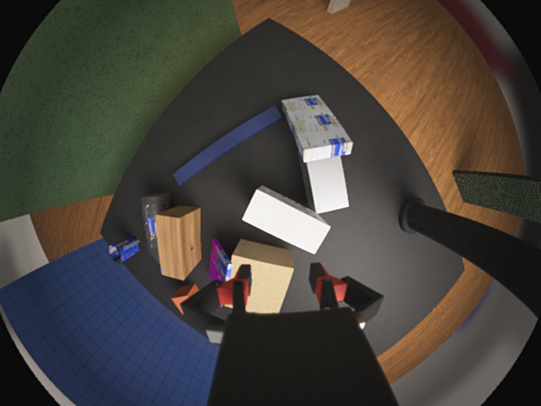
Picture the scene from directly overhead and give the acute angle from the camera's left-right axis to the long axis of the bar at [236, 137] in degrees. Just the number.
31
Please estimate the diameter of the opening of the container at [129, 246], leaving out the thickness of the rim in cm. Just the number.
4
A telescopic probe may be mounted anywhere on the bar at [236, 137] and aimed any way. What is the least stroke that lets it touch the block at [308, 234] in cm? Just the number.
9
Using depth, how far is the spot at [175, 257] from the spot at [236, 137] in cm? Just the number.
25
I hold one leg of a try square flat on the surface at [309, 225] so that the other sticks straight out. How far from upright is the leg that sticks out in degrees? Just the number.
0
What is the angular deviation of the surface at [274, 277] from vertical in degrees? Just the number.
90
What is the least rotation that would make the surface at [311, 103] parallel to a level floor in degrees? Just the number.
40
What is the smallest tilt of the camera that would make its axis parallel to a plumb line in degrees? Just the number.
9
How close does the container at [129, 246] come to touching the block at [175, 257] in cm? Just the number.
13
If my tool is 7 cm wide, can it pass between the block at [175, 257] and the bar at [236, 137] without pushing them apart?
no
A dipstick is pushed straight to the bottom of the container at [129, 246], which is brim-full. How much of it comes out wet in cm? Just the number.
8
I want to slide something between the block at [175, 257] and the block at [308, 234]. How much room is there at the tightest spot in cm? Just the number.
11
